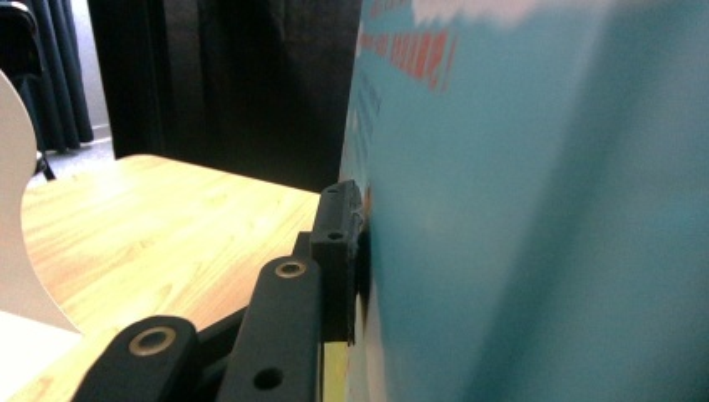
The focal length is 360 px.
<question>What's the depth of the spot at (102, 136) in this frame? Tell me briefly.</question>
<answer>2.23 m or so.</answer>
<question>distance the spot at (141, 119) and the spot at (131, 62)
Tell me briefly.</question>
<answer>The distance is about 0.19 m.</answer>
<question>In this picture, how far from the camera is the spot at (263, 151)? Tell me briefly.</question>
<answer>It's roughly 1.36 m from the lens.</answer>
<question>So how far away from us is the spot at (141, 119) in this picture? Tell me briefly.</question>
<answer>Estimated at 1.31 m.</answer>
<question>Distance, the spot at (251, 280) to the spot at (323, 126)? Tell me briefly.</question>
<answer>Best guess: 0.99 m.</answer>
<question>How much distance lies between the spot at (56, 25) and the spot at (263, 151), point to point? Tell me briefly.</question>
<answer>Somewhere around 1.41 m.</answer>
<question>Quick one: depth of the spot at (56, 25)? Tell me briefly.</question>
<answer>1.80 m or so.</answer>
